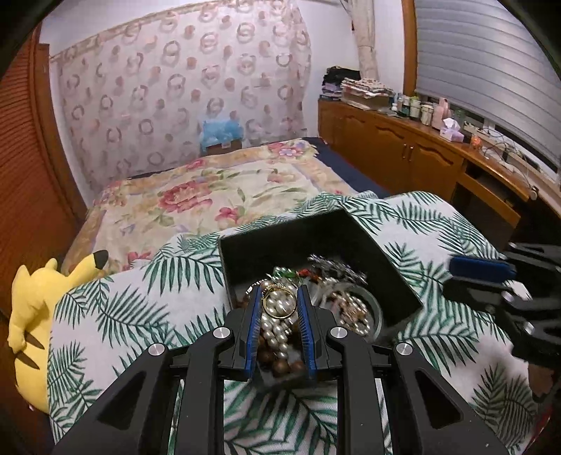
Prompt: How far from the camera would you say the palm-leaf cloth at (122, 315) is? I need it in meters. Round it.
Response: 0.2 m

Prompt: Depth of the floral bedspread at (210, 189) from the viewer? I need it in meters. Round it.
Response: 0.9 m

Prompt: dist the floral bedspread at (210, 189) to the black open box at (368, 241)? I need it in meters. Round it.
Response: 0.9 m

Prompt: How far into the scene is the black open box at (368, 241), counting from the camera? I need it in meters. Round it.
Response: 0.2 m

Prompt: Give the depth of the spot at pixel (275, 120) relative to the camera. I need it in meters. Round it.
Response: 1.8 m

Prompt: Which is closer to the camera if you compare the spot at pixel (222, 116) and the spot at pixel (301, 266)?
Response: The spot at pixel (301, 266)

